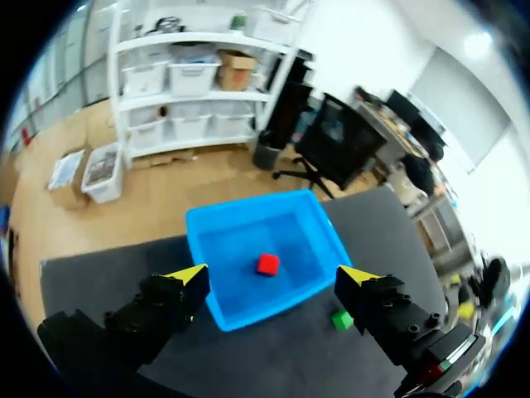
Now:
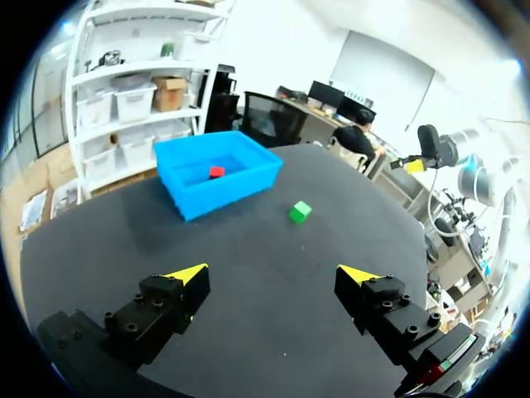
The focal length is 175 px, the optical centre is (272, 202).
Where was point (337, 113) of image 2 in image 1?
[410, 132]
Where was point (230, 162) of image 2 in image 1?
[290, 226]
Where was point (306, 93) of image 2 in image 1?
[382, 100]
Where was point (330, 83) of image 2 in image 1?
[409, 96]
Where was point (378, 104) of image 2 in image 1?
[450, 137]
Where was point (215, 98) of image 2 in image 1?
[288, 86]
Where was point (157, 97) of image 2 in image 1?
[220, 74]
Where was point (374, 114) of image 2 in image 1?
[444, 144]
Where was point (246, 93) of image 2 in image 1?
[325, 95]
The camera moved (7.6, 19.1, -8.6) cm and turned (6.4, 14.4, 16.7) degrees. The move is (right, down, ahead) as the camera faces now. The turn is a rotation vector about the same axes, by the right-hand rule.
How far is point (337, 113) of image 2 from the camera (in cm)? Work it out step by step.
Same point in image 1: (410, 132)
Lens distortion: too large to triangulate
Depth by eye ~ 242.5 cm
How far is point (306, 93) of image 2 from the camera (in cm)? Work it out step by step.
Same point in image 1: (382, 100)
Lens distortion: too large to triangulate
Depth by eye ~ 255.5 cm
